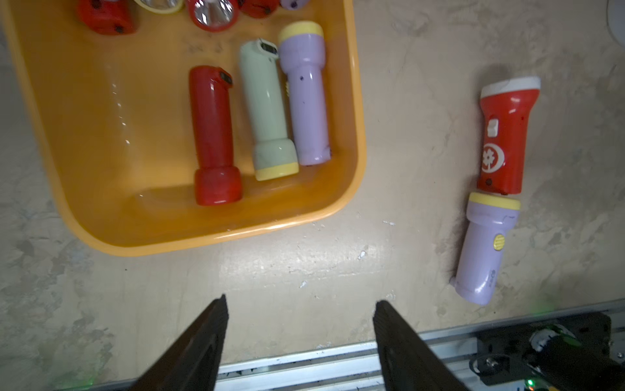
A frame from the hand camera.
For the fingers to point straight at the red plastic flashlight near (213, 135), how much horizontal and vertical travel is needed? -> For the TCP to aim directly at the red plastic flashlight near (213, 135), the required in-plane correction is 83mm left and 39mm up.
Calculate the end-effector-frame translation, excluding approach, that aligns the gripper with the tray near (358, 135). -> To point right at the tray near (358, 135), I need to shift 48mm right and 43mm up.
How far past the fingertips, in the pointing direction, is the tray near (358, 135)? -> In the gripper's forward direction, the gap from the tips to the tray near (358, 135) measures 126mm.
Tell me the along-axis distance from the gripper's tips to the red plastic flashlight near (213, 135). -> Moving straight along its axis, the tool tip reaches the level of the red plastic flashlight near (213, 135) after 142mm.
